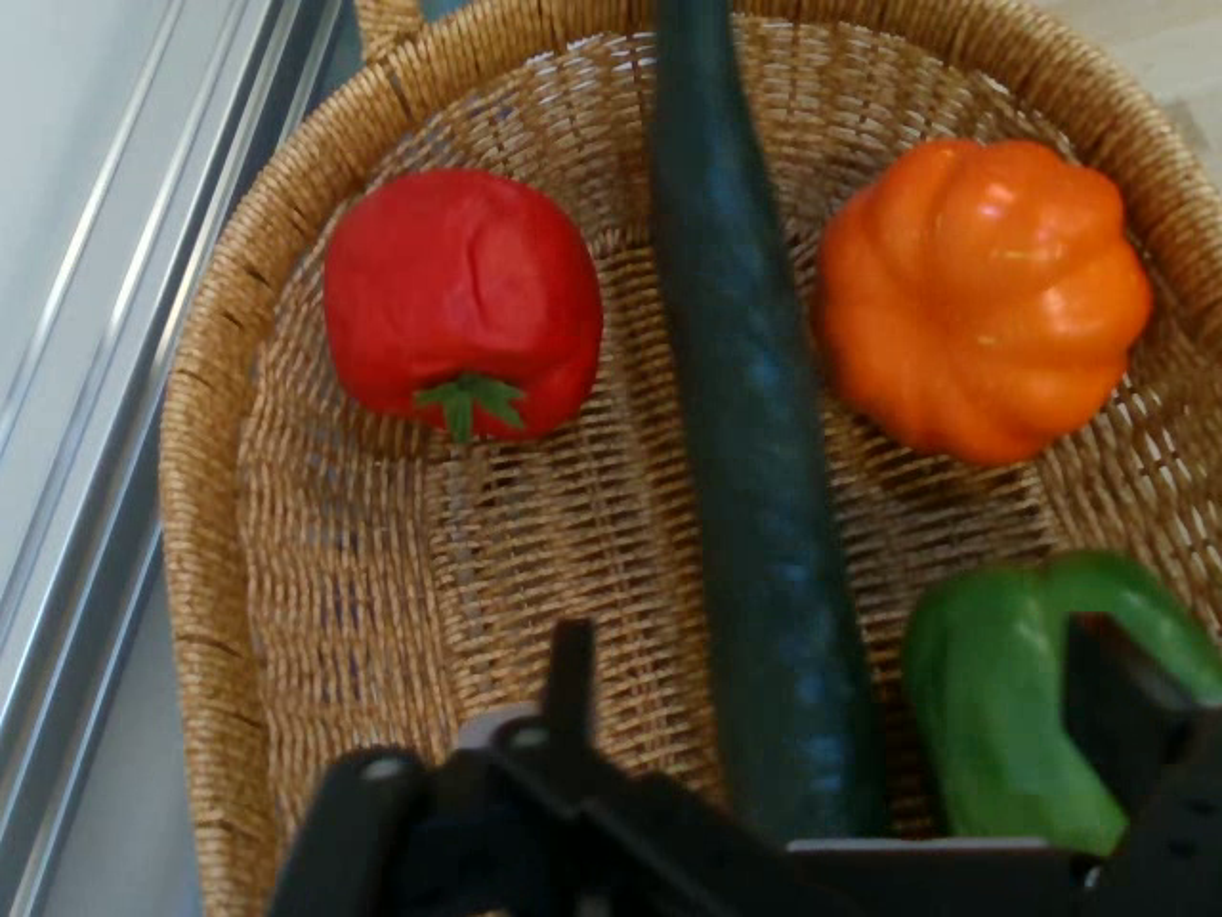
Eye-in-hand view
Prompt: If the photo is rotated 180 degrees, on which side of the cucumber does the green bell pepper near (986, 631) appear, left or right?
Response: Left.

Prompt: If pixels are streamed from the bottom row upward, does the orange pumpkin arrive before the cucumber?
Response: No.

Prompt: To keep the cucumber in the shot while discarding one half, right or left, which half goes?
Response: Left.

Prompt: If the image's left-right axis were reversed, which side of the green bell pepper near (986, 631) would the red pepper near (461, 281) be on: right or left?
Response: Right.

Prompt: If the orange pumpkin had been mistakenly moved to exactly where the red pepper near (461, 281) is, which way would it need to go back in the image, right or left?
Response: Right.

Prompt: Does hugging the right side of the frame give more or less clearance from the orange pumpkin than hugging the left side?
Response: Less.

